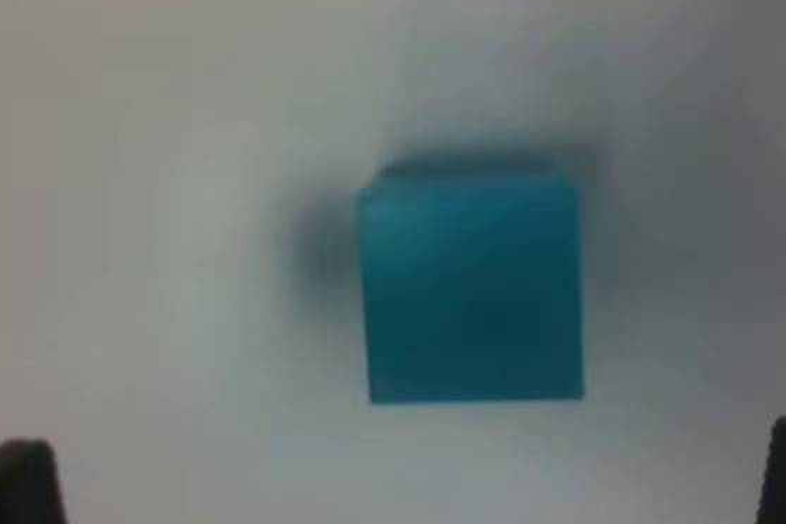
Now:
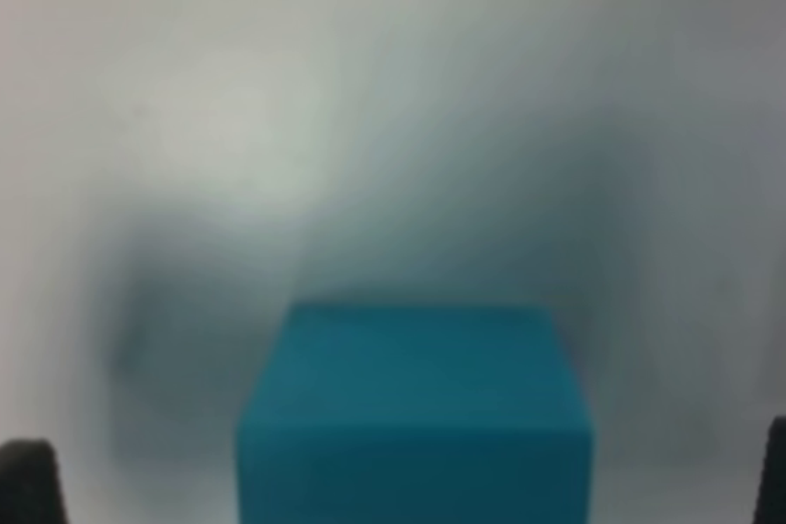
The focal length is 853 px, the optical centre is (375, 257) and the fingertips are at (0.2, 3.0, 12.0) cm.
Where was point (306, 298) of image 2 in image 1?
[392, 164]
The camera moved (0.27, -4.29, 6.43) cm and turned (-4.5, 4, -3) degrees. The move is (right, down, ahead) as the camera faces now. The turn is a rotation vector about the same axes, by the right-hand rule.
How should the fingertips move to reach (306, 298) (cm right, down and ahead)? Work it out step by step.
Match in image 1: (392, 164)
Lens distortion: small
Without the rotation = (392, 164) rotated by (4.5, -4, 3) degrees = (339, 95)
Parallax in y = 95 − 298 = -203 px
Pixels from centre = 95 − 257 = -162 px
Depth = (focal length × move down − pixels from centre × move ahead) / parallax = (853 × (-4.29) − (-162) × 6.43) / (-203) = (-3659.37 − (-1041.66)) / (-203) = -2617.71 / (-203) = 12.9 cm
Right of the camera = (x − centre x) × depth / focal length = (306 − 375) × 12.9 / 853 = -1.0 cm
Down from the camera = (y − centre y) × depth / focal length = (298 − 257) × 12.9 / 853 = 0.6 cm
From the fingertips = (right, down, depth) − fingertips = (-1.0, 0.6, 12.9) − (0.2, 3.0, 12.0) = (-1.2, -2.4, 0.9) cm
Between the fingers? no
